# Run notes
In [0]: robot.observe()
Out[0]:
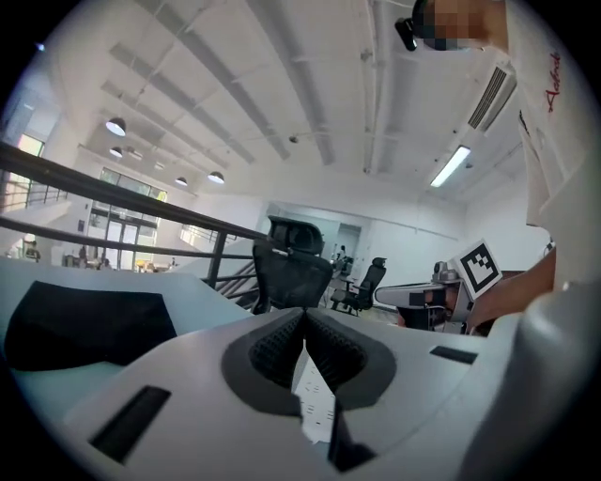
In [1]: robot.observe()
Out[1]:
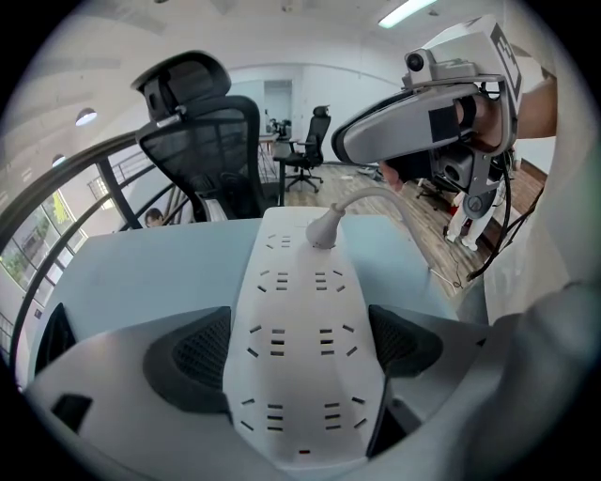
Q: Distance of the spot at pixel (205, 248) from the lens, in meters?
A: About 0.17 m.
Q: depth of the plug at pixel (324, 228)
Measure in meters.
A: I'd say 0.11 m.
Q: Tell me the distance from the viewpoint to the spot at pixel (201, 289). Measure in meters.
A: It's roughly 0.13 m from the lens.
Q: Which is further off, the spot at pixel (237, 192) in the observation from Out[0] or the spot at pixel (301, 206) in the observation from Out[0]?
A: It's the spot at pixel (237, 192) in the observation from Out[0].
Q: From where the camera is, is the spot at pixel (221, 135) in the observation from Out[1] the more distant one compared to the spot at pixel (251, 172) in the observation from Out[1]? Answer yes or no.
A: No.
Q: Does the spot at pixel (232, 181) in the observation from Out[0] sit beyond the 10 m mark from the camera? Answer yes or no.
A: No.
